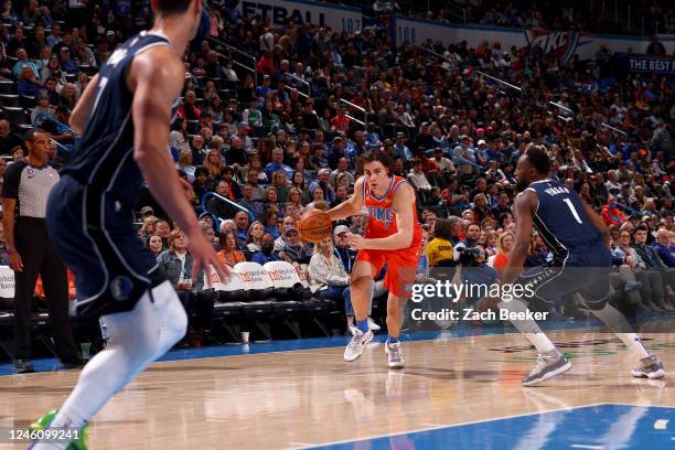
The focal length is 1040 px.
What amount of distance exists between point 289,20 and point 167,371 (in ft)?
50.3

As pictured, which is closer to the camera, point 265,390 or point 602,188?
point 265,390

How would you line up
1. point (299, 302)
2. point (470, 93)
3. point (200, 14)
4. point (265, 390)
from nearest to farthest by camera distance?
point (200, 14) → point (265, 390) → point (299, 302) → point (470, 93)

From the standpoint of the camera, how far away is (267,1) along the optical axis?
24438mm

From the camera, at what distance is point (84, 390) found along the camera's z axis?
365cm

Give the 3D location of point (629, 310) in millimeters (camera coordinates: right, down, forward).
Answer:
(4514, 1323, 16016)

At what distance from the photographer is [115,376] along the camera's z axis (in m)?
3.68

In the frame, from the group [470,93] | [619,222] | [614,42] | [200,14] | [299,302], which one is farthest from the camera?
[614,42]

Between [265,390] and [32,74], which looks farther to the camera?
[32,74]

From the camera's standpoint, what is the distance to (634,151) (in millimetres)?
27031

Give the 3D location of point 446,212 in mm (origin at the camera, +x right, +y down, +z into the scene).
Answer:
(1876, -219, 17875)

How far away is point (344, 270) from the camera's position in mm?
13148

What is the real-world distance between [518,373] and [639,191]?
1543 cm

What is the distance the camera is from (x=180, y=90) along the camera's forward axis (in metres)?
3.65

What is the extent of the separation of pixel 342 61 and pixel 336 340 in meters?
12.2

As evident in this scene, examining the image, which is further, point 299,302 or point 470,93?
point 470,93

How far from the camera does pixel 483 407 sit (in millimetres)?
6613

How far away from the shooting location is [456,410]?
256 inches

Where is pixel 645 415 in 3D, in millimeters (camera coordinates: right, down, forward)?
(1852, 1143, 6219)

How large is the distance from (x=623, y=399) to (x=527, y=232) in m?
1.37

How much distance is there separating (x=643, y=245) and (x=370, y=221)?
8.94 meters

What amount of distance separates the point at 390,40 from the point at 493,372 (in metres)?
19.3

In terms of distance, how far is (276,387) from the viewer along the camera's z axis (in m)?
7.79
